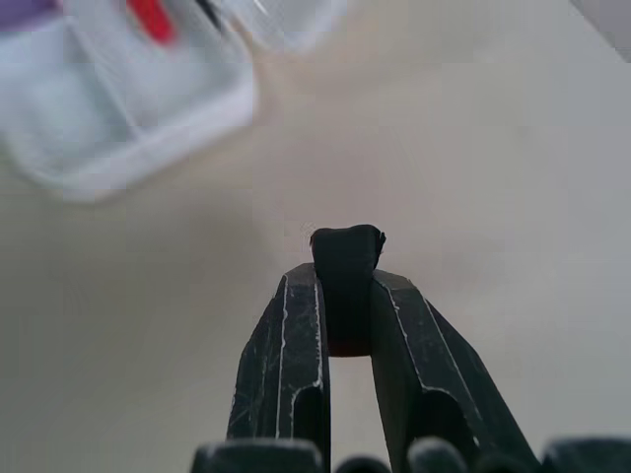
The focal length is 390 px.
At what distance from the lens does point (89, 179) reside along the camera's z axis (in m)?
0.137

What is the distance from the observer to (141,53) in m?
0.151

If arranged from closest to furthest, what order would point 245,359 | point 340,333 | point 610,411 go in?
point 245,359 < point 340,333 < point 610,411

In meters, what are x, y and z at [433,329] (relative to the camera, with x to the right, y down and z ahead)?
(0.021, 0.016, 0.068)

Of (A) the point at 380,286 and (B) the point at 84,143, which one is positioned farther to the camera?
(B) the point at 84,143

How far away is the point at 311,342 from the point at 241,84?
115 mm

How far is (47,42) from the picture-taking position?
14.8 cm

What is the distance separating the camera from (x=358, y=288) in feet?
0.292

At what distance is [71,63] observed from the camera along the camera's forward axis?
0.148m

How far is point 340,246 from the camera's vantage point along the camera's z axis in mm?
92

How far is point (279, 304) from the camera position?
2.98 inches

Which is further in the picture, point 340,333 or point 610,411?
point 610,411

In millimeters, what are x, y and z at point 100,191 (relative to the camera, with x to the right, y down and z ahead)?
(-75, -16, 137)

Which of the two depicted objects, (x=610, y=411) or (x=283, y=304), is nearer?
(x=283, y=304)

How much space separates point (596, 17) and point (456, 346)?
0.185 m

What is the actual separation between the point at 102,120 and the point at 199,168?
0.042 metres

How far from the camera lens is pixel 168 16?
15.5 centimetres

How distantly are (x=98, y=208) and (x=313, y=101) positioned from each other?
87mm

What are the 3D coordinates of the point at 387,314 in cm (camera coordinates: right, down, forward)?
(1.4, 1.5, 7.5)

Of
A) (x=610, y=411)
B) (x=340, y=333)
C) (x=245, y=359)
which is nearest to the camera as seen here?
(x=245, y=359)

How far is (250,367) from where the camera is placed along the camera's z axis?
0.214ft

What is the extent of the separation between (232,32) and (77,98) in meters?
0.064
